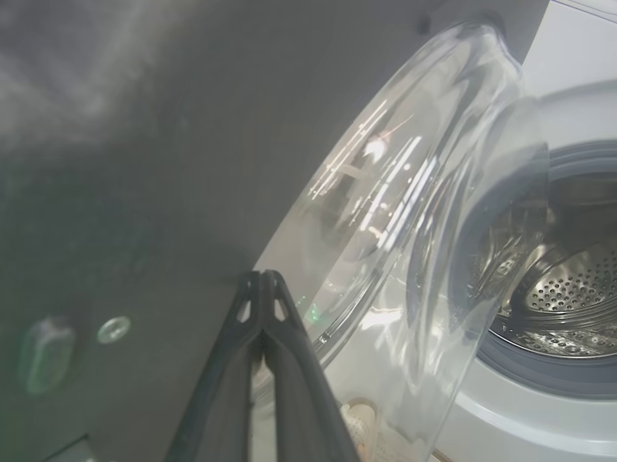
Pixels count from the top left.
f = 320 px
The surface at (551, 378) is at a depth of 43.9 cm.
The estimated depth of the surface at (573, 205) from the camera is 38.1 cm.
In this image, the depth of the surface at (596, 209) is roughly 37.7 cm.
The surface at (573, 205) lies at a distance from the surface at (499, 435) of about 33.0 cm.
The surface at (592, 286) lies at a distance from the surface at (532, 327) of about 8.7 cm.
In camera coordinates, the surface at (586, 420) has a depth of 42.6 cm.
The surface at (532, 327) lies at roughly 45.8 cm from the camera.
